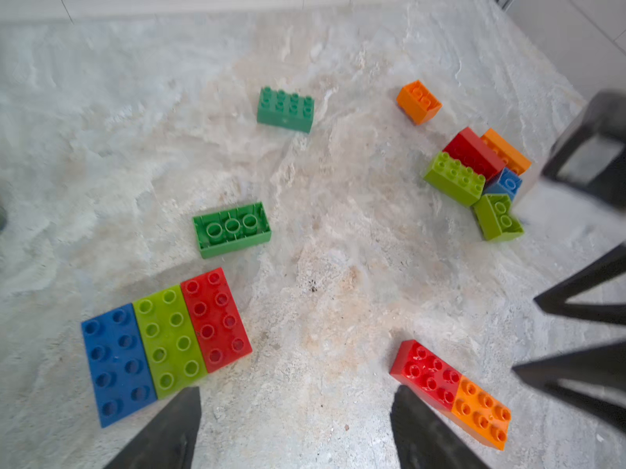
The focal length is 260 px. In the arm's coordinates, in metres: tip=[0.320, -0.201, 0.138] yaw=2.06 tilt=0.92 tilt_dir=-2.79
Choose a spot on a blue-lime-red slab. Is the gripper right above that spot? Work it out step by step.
Blue-lime-red slab: at (166, 344)
Spot straight below the gripper: (269, 385)
Offset right in the image ≈ -0.070 m
Offset up in the image ≈ 0.024 m
Image right, in the arm's axes = (cos(yaw), sin(yaw)) = (cos(2.06), sin(2.06)) = (-0.470, 0.883)
Image up, in the arm's axes = (-sin(yaw), cos(yaw)) = (-0.883, -0.470)
Move = offset right × image right + offset up × image up = -0.070 × (-0.470, 0.883) + 0.024 × (-0.883, -0.470) = (0.012, -0.073) m
New position = tip + move = (0.320, -0.201) + (0.012, -0.073) = (0.332, -0.274) m
Length of the move = √(0.012² + (-0.073)²) = 0.074 m
Lined up (within 0.02 m)? 0.074 ≥ 0.02, so no
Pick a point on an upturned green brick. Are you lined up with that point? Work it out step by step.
Upturned green brick: at (232, 229)
Spot straight below the gripper: (269, 385)
Offset right in the image ≈ -0.039 m
Offset up in the image ≈ 0.120 m
Image right, in the arm's axes = (cos(yaw), sin(yaw)) = (cos(2.06), sin(2.06)) = (-0.470, 0.883)
Image up, in the arm's axes = (-sin(yaw), cos(yaw)) = (-0.883, -0.470)
Move = offset right × image right + offset up × image up = -0.039 × (-0.470, 0.883) + 0.120 × (-0.883, -0.470) = (-0.088, -0.091) m
New position = tip + move = (0.320, -0.201) + (-0.088, -0.091) = (0.232, -0.292) m
Length of the move = √((-0.088)² + (-0.091)²) = 0.127 m
Lined up (within 0.02 m)? 0.127 ≥ 0.02, so no
